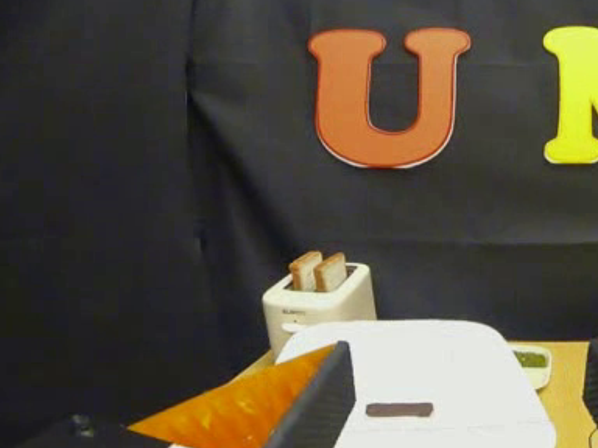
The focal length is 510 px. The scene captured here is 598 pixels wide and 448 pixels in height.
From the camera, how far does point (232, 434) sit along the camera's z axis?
0.109 meters

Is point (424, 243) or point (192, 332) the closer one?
point (424, 243)

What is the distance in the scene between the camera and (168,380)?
40.43 inches

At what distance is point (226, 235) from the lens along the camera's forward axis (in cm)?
105.1

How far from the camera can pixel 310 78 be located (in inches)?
36.67

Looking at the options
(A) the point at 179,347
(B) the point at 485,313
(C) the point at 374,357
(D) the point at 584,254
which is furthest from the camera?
(A) the point at 179,347

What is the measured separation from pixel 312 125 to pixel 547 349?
62.9 centimetres

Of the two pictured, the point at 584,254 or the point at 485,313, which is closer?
the point at 584,254

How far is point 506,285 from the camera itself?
0.874 metres

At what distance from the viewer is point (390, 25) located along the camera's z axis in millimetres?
859

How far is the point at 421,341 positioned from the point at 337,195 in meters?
0.512

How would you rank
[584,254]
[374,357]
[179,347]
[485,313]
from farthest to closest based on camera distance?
1. [179,347]
2. [485,313]
3. [584,254]
4. [374,357]

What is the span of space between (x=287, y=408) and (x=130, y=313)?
3.026 feet

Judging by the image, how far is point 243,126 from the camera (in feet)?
3.200

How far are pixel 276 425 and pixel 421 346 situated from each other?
0.385m

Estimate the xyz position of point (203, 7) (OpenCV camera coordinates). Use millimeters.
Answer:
(-238, -492, 957)

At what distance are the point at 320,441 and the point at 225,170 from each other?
3.049 feet

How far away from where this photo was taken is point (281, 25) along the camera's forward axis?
0.925m

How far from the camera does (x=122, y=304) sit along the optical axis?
94.8 centimetres

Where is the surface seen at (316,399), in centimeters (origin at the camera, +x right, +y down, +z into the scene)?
(0.1, 5.4, 13.0)

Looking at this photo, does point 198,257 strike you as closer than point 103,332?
No

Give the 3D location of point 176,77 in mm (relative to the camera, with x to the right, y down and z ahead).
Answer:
(-267, -315, 958)

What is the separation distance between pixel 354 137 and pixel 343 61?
0.168 m
